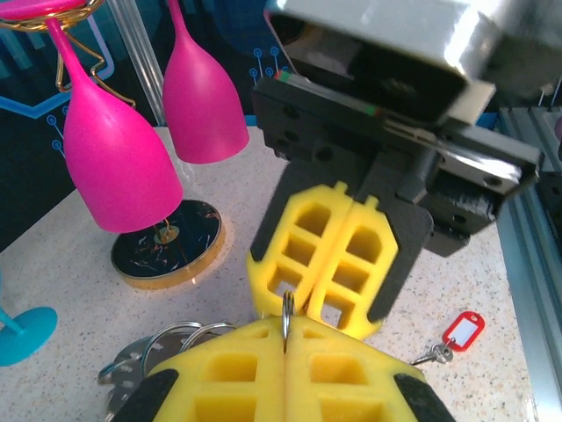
> If the black gold-rimmed disc were shoved straight toward the red key at pixel column 467, row 327, which way would it slide in the camera's view, left or right?
Right.
> Should a hand pushing the black gold-rimmed disc toward the gripper rest on its left side, camera's view?
Yes.
> Which way, left or right, would I slide the gripper in a photo edit to move it toward the red key at pixel column 467, row 327?
Right.
